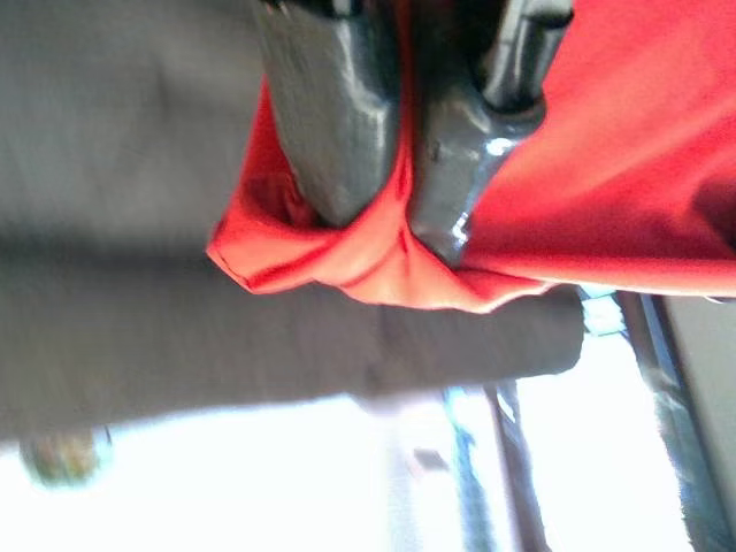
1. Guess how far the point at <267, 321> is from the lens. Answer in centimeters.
Depth: 58.4 cm.
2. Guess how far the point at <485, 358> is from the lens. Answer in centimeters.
Depth: 86.0 cm.
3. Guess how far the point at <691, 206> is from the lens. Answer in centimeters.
Depth: 11.7 cm.
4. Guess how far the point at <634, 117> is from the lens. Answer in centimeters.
Depth: 10.6 cm.
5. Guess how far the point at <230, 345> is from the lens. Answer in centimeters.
Depth: 54.9 cm.
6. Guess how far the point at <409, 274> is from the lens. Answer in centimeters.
Depth: 8.1 cm.
